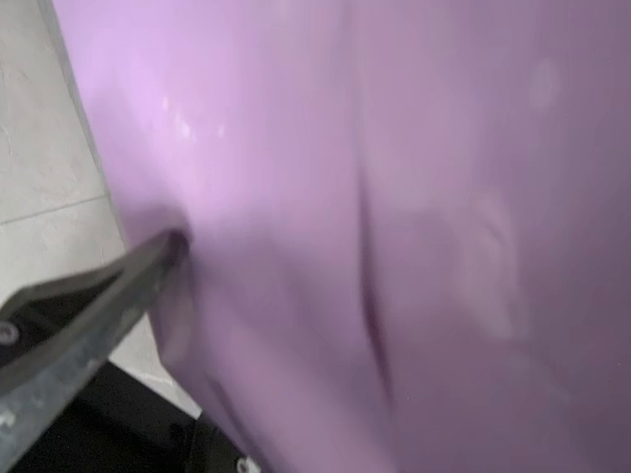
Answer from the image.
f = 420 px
Does the camera see the point at (32, 421) at a greater distance than the point at (1, 240)? True or false? -> False
Which is closer: the point at (177, 242), the point at (79, 183)? -> point at (177, 242)
camera to the point at (80, 54) distance pls
Report lengths in cm. Leave out the unit. -> 8.0
Depth reading at the point at (80, 464), in cm? Leave out the unit. -> 11.3
From where this photo was taken, how far away is the point at (146, 266), in cm? Leave out the unit. -> 8.2
What distance is there between the point at (80, 464) and the point at (79, 183), in cm? Leave out the unit. -> 51.5
